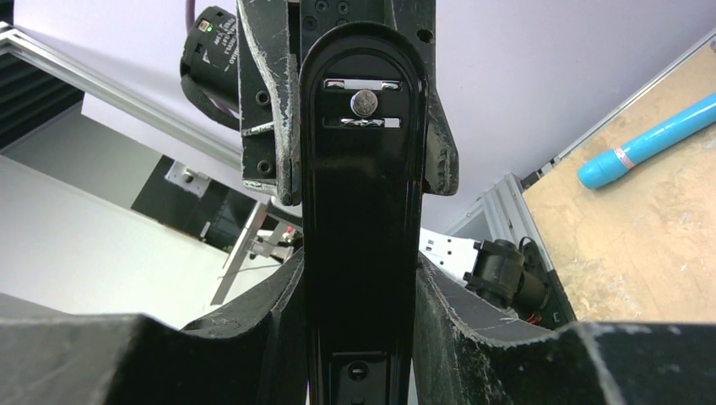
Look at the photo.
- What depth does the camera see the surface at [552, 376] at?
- 39 millimeters
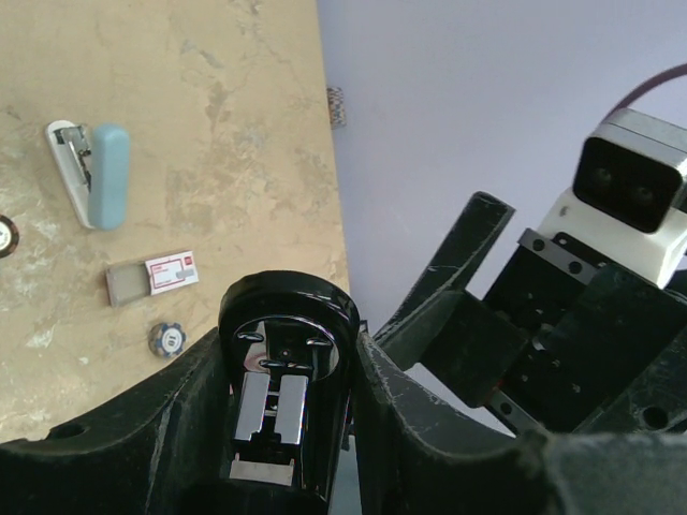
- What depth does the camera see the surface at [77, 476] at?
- 45 millimeters
